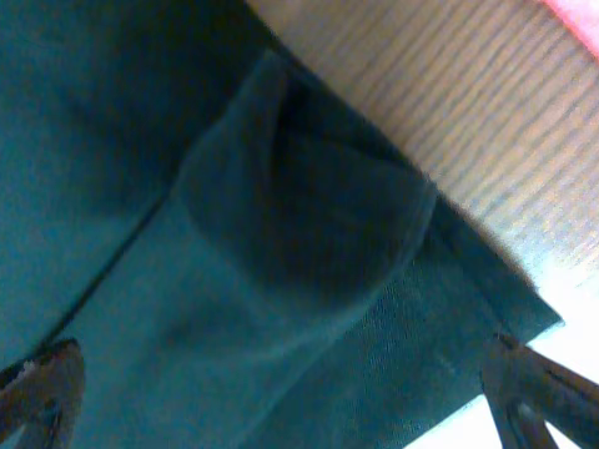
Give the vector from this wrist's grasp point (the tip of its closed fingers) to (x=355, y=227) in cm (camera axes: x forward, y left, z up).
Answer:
(3.8, -2.3, 3.3)

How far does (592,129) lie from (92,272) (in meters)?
0.178

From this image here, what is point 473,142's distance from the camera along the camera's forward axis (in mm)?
127

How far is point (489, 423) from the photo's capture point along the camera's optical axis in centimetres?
14.6

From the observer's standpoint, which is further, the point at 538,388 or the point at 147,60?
the point at 147,60

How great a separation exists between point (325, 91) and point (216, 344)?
0.323 ft

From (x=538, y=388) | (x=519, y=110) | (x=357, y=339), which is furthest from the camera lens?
(x=357, y=339)

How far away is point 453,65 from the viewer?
0.124 metres

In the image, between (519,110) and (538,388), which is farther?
(519,110)

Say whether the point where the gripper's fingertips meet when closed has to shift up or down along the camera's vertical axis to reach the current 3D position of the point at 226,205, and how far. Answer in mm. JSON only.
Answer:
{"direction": "up", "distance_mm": 41}

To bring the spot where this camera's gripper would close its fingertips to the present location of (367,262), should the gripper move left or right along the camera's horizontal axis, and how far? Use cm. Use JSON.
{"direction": "right", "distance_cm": 2.7}

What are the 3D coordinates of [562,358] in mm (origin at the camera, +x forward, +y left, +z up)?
(138, -87, -44)

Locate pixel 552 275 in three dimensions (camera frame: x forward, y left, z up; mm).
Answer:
(132, -80, -16)

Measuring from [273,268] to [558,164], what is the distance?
0.307 ft

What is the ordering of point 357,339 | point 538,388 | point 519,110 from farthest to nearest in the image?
point 357,339 > point 519,110 > point 538,388

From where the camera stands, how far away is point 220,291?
0.482 feet

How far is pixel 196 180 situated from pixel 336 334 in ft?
0.240

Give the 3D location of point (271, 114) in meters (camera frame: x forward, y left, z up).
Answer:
(0.132, 0.009, 0.036)

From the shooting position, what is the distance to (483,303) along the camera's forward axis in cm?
13.0

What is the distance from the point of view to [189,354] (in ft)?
0.508

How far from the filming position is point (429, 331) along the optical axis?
0.137 m

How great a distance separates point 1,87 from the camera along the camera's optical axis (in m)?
0.141

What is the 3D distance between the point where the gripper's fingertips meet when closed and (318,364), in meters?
0.059

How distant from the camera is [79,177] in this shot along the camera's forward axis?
0.144 meters

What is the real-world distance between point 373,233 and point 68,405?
9.5 centimetres

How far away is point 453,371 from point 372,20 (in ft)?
0.379

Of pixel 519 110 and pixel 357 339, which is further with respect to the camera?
pixel 357 339
